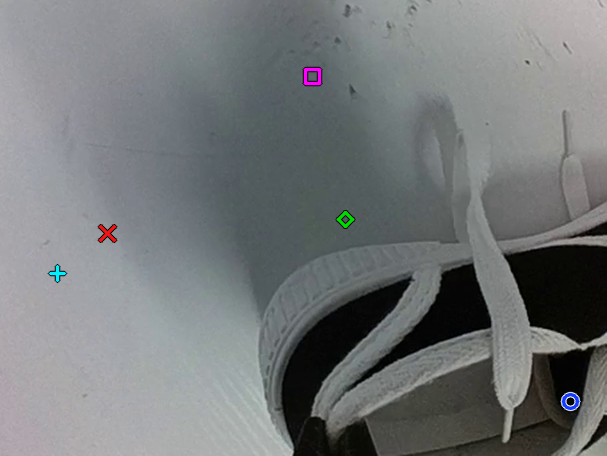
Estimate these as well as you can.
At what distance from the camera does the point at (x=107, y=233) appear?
Its depth is about 193 millimetres.
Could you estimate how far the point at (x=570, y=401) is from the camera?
Maybe 152 millimetres.
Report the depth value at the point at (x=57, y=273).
Roughly 199 millimetres.
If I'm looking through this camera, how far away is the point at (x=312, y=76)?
It's roughly 176 millimetres from the lens.
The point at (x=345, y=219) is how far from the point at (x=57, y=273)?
The distance is about 138 millimetres.
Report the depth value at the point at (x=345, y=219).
182 millimetres from the camera.
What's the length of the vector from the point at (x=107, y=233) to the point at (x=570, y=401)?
About 207 millimetres apart.
